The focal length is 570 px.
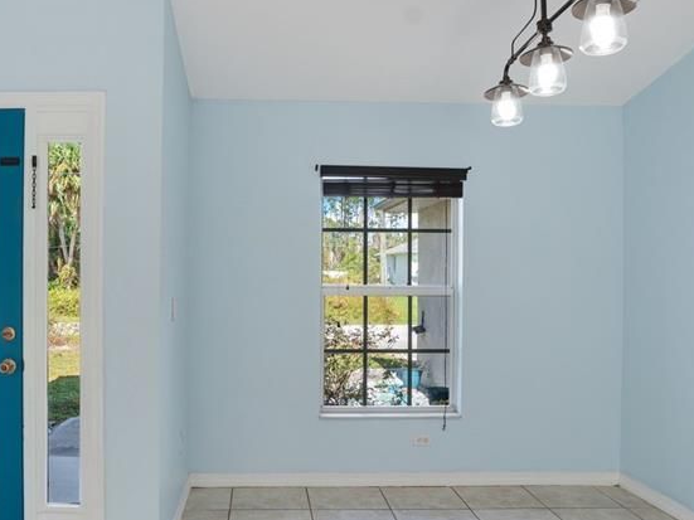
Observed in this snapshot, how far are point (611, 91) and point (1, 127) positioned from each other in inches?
142

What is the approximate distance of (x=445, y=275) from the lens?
4104mm

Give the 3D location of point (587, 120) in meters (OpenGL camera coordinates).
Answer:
(1.57, 0.93, -4.15)

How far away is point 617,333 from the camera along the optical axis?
414 centimetres

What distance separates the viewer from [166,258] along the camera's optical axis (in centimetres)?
272

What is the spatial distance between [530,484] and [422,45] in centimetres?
290

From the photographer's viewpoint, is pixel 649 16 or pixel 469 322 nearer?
pixel 649 16

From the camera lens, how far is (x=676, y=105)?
367 cm

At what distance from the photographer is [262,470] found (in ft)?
12.2

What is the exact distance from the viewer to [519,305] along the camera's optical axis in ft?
13.2

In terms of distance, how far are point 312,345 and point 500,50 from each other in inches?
82.3

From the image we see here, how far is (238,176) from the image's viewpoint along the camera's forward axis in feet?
12.3

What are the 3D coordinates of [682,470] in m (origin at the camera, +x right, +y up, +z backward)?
(1.90, -1.22, -3.55)

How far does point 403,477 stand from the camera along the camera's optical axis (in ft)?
12.7

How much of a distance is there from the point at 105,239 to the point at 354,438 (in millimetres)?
2204

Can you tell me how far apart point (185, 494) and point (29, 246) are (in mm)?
1861

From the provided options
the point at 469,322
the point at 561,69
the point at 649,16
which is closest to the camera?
the point at 561,69

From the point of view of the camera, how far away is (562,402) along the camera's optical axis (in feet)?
13.3

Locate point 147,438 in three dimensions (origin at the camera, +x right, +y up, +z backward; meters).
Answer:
(-0.90, -0.81, -2.45)

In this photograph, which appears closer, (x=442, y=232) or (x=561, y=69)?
(x=561, y=69)

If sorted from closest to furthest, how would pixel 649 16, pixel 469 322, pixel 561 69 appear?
pixel 561 69 < pixel 649 16 < pixel 469 322

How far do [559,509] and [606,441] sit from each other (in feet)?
2.44

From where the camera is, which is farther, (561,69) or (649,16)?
(649,16)
